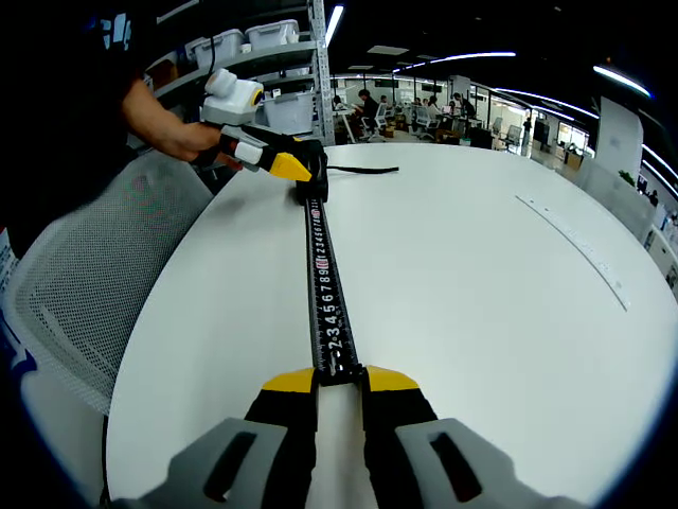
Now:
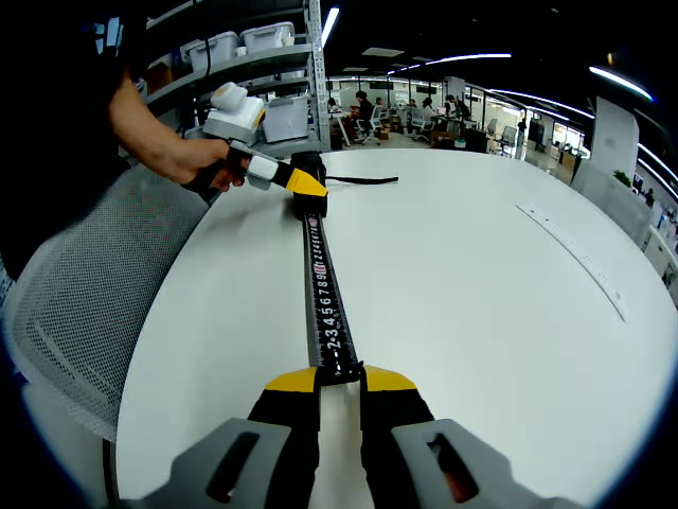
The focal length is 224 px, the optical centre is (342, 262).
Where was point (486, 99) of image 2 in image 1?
[492, 98]
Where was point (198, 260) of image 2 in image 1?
[200, 246]
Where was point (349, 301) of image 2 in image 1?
[347, 283]
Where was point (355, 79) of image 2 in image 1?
[360, 77]
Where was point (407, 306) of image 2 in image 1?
[406, 289]
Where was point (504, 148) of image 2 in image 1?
[509, 148]
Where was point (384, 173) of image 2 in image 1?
[385, 164]
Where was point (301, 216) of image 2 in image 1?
[304, 206]
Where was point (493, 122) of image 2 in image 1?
[498, 121]
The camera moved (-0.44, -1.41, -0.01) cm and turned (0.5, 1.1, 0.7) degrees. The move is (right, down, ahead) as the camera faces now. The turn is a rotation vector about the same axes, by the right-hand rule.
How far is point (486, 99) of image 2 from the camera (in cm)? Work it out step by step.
Same point in image 1: (492, 98)
Lens distortion: too large to triangulate
Depth by eye ≈ 384.1 cm
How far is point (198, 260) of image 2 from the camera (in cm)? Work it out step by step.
Same point in image 1: (200, 246)
Lens distortion: too large to triangulate
Depth by eye ≈ 24.7 cm
